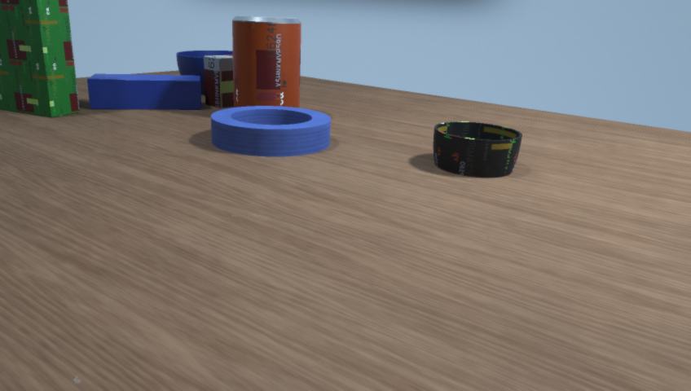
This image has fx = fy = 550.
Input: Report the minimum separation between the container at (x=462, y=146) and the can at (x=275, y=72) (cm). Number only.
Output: 18.9
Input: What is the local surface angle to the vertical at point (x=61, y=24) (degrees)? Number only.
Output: 0
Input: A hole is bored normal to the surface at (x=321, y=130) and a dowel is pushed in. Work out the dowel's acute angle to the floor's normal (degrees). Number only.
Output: 90
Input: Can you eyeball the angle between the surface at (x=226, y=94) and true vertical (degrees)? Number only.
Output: 0
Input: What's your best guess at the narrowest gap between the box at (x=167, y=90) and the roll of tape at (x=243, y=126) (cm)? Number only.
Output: 11.9
